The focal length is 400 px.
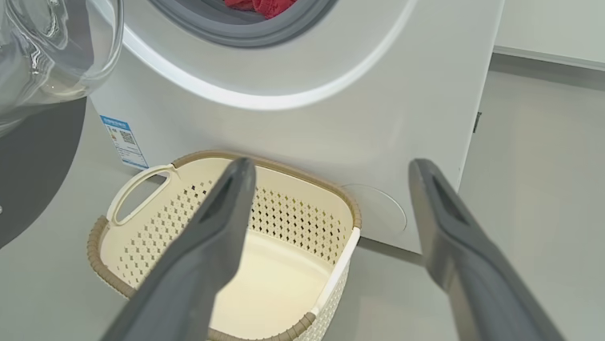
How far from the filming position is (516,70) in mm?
1027

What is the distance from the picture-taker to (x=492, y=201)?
668 mm

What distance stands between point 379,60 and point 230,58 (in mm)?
199

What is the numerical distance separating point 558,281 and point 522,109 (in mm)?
477

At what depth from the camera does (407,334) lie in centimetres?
49.9

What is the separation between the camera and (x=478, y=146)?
779 mm

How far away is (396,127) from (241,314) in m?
0.32

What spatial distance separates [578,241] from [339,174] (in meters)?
0.40

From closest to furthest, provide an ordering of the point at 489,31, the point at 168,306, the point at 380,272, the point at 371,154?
the point at 168,306 < the point at 489,31 < the point at 371,154 < the point at 380,272

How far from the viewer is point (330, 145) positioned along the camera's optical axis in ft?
1.61

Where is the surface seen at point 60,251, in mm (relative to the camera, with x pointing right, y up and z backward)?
(-388, -130, -628)

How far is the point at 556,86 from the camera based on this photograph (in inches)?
37.30

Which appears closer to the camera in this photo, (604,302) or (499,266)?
(499,266)

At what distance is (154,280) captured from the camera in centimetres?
7.2

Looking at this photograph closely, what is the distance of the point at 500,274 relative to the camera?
0.07 meters

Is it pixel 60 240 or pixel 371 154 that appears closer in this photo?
pixel 371 154

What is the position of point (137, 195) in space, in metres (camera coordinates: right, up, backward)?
(-0.299, -0.045, -0.710)
